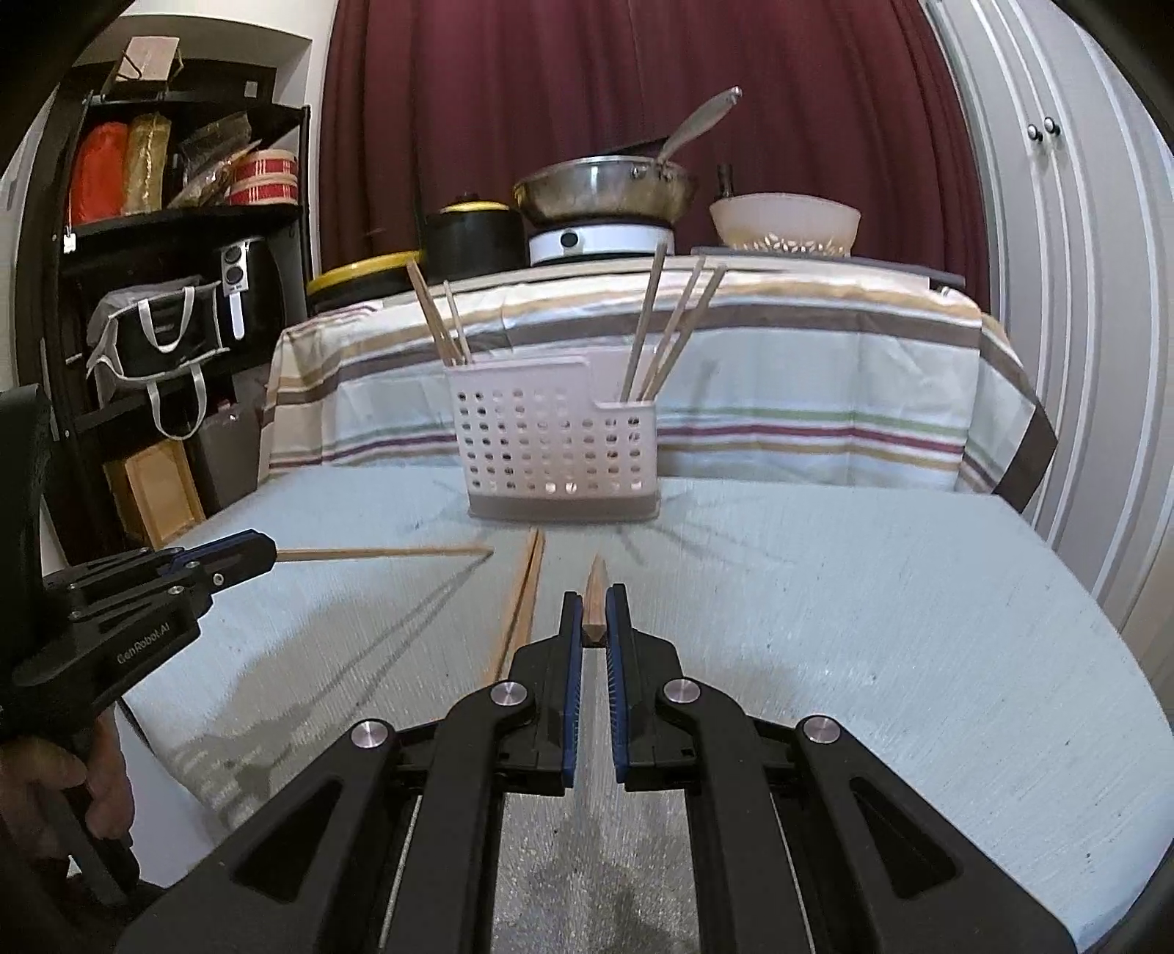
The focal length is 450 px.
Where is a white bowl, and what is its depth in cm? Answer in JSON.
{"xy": [760, 220], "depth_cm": 49.6}
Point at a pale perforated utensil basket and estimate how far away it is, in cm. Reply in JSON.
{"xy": [548, 442], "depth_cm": 38.9}
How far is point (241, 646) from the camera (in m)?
0.25
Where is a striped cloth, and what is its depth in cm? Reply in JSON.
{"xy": [829, 376], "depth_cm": 47.2}
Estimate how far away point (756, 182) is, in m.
0.81
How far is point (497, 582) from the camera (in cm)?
32.7
